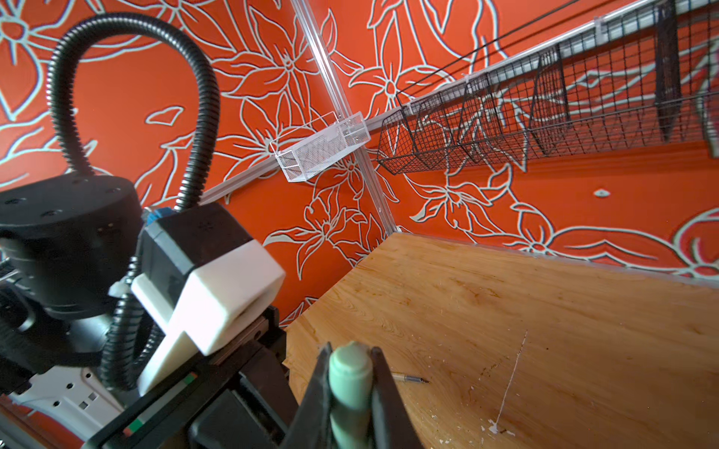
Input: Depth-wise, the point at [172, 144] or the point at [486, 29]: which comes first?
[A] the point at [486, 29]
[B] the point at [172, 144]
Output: A
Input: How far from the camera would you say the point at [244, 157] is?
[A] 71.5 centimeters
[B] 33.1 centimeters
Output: A
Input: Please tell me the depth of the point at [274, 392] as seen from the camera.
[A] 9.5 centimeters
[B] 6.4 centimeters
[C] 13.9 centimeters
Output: C
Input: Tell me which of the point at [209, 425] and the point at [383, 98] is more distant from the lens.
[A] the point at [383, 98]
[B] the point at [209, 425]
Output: A
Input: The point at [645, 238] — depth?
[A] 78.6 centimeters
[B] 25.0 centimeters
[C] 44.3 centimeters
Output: C
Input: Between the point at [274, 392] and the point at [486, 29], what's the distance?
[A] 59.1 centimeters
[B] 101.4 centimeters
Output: A
